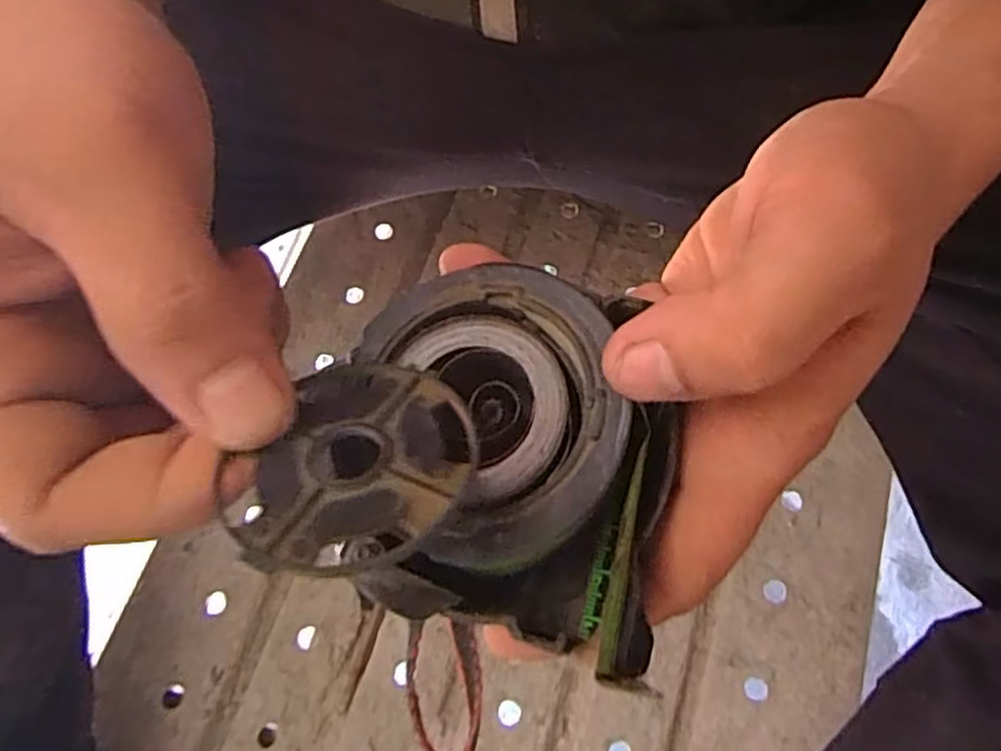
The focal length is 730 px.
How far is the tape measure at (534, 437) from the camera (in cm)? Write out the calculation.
Opposite edges: (523, 264), (523, 641)
True size: about 8.7 cm
Size in the image = 641 - 264 = 377 px
Distance = focal length * true size / size in the image = 730 * 8.7 / 377 = 16.8 cm
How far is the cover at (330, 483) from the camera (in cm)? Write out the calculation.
Opposite edges: (216, 469), (475, 469)
True size: about 4.8 cm
Size in the image = 475 - 216 = 259 px
Distance = focal length * true size / size in the image = 730 * 4.8 / 259 = 13.5 cm
